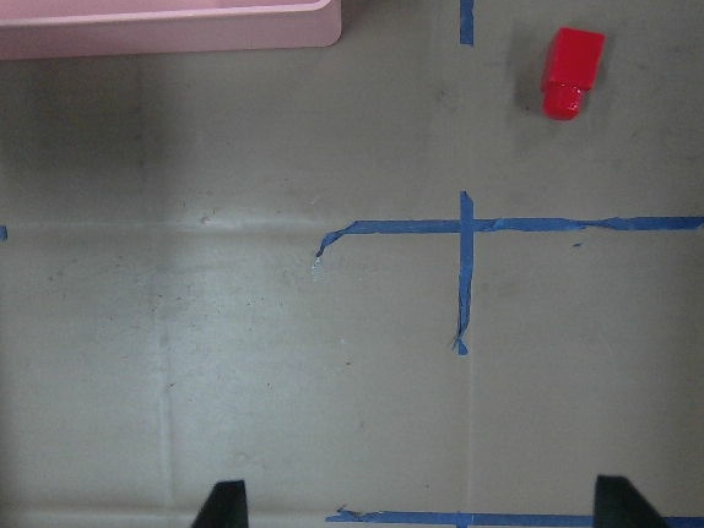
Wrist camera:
Annotating this image, I draw a line starting at the gripper and ending at the red block located at (572, 70). Does it head right or left? -> Right.
Suppose I mirror this picture across its vertical axis. Would the red block located at (572, 70) then appear on the left or right? -> Left.
